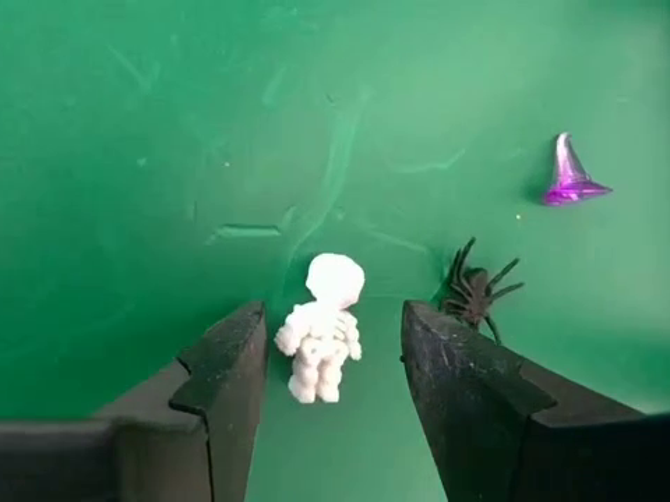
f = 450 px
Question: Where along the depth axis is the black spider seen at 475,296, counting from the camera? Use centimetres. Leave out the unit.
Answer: 13.6

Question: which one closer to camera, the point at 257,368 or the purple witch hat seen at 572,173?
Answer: point at 257,368

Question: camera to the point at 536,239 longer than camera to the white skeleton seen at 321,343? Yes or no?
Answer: yes

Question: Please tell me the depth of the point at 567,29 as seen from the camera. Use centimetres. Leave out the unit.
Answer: 14.4

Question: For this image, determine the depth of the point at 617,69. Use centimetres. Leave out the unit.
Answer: 15.6

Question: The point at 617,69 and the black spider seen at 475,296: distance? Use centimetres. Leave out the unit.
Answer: 9.3

